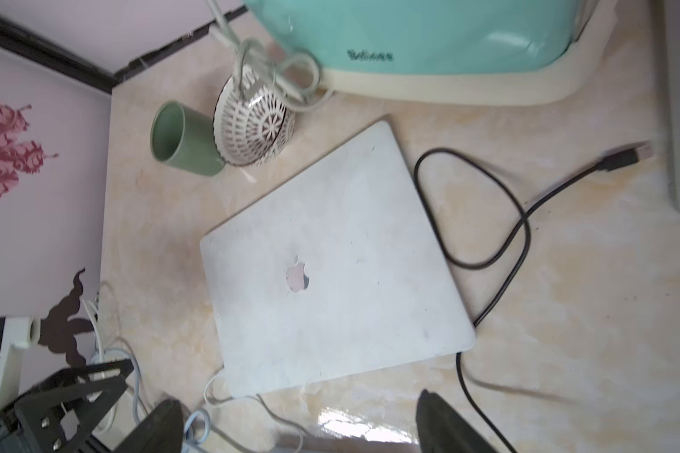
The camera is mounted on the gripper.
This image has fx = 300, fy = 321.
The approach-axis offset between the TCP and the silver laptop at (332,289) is 0.212 meters.
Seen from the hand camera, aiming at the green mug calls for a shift up.
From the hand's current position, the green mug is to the left.
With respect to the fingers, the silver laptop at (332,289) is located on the right.
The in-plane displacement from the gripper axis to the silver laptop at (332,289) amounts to 0.034 meters to the right and 0.097 meters down.
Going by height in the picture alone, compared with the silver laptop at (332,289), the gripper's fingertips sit lower.
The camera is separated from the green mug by 0.385 meters.
